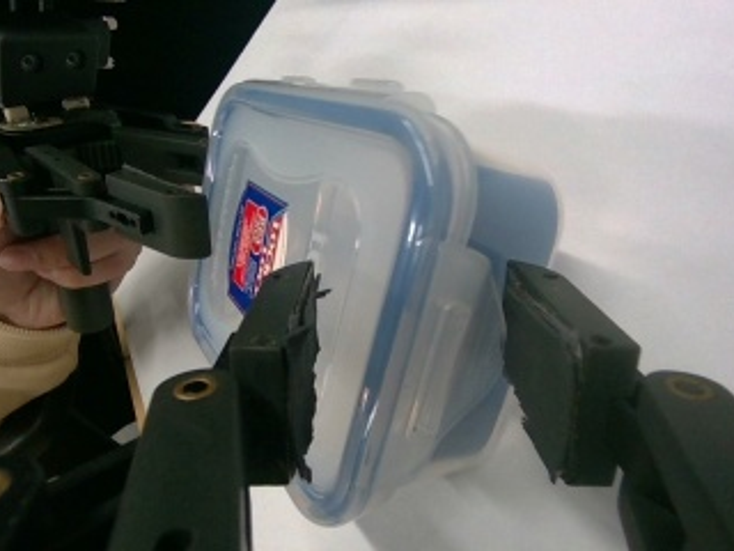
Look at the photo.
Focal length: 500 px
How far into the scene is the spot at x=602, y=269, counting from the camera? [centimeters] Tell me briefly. It's roughly 13.4cm from the lens.
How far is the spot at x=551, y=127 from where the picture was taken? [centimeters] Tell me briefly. I'd say 16.7cm.
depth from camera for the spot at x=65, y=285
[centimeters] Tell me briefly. The camera is 25.1cm from the spot at x=65, y=285.
